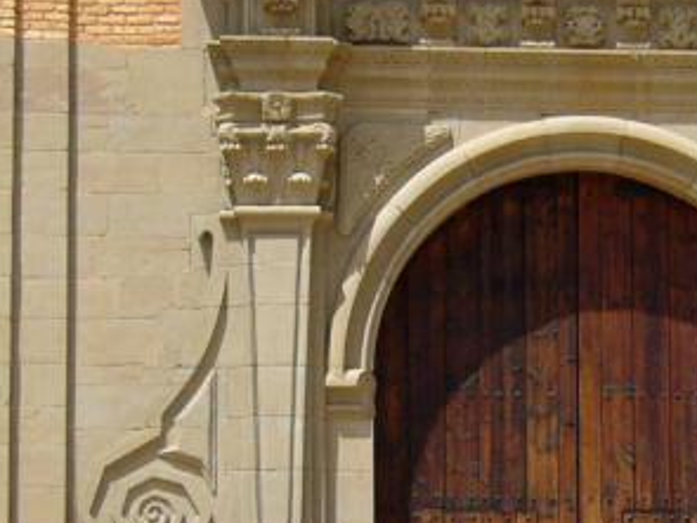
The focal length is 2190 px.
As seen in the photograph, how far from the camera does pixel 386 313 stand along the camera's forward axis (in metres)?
12.9

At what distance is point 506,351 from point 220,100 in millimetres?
2218

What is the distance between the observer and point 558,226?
13019mm

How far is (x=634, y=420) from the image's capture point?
42.0 ft

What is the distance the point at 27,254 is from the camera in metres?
12.6

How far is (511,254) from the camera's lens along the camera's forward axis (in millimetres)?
12991

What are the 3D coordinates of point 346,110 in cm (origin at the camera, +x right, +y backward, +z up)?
(-1, -1277, 88)

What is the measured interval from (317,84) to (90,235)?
61.9 inches

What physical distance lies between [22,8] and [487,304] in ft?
10.5

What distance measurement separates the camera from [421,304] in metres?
12.9

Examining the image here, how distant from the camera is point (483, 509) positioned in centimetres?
1271

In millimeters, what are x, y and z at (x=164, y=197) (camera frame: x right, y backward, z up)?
(-1063, -12738, 366)

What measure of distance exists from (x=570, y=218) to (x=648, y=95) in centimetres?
86

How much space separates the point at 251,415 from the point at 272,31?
7.22 ft

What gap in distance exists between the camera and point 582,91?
12.9 metres

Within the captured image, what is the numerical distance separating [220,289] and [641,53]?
9.22 feet

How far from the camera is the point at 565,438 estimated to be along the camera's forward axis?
12755mm

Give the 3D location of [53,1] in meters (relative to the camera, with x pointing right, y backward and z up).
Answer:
(-1.71, -12.86, 1.50)
